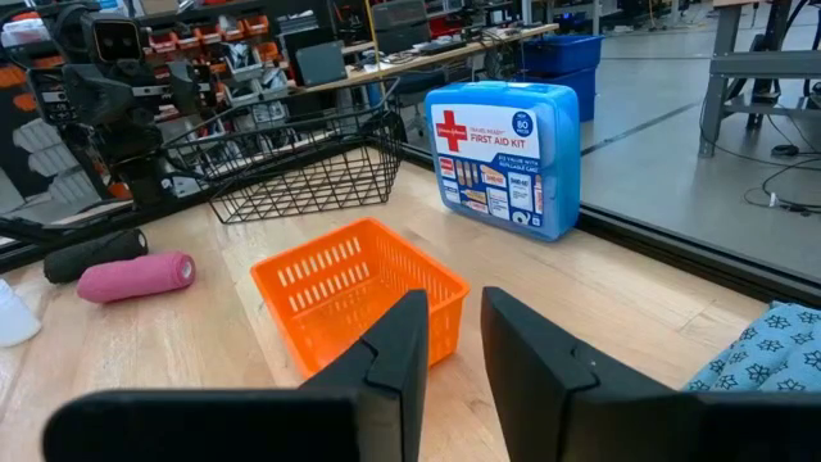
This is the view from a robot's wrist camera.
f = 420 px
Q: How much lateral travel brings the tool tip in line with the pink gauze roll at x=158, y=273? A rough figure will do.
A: left: 27 centimeters
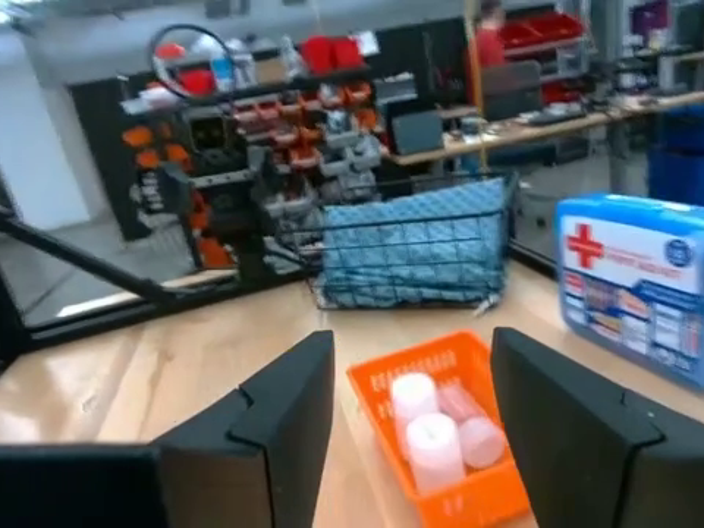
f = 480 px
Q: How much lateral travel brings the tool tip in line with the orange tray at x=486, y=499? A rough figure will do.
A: right: 6 centimeters
